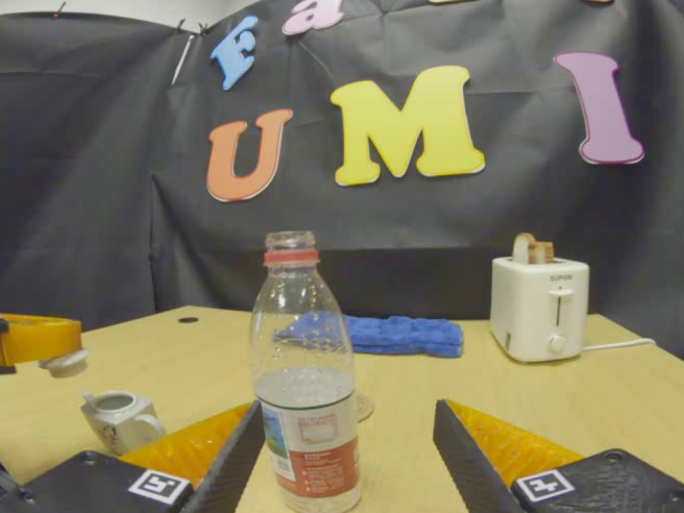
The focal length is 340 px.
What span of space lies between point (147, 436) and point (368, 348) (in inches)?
16.36

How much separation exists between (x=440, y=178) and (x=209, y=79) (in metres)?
1.09

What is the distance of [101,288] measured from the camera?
39.05 inches

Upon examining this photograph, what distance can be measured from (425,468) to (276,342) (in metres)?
0.20

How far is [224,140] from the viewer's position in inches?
40.38

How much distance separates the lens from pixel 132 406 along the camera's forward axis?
0.799 ft

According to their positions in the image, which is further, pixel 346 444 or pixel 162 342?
pixel 162 342

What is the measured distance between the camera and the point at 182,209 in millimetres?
1076

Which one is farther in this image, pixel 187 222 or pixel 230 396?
pixel 187 222

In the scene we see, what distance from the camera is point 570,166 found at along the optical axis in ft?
1.78

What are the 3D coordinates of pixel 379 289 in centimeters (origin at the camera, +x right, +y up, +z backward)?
(8.7, -8.8, -78.2)

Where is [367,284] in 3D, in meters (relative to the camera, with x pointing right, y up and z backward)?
(0.061, -0.075, -0.791)

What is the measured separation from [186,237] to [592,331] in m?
1.21

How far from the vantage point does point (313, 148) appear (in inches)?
33.97

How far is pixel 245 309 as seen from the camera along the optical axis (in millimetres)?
976

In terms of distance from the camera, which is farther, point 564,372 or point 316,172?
point 316,172

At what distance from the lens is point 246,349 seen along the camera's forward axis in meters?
0.60
